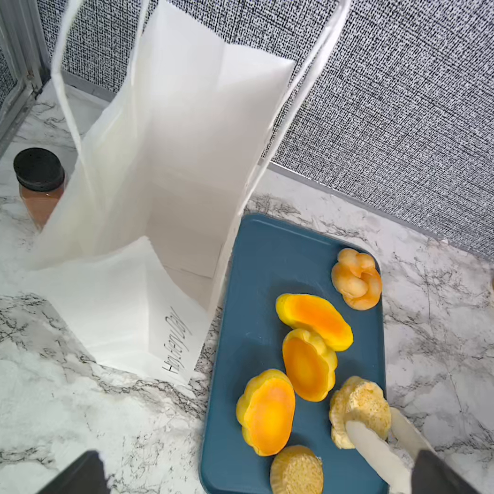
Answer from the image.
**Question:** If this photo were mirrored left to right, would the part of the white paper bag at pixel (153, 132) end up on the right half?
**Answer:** Yes.

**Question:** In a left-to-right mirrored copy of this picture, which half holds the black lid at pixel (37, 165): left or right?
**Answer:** Right.

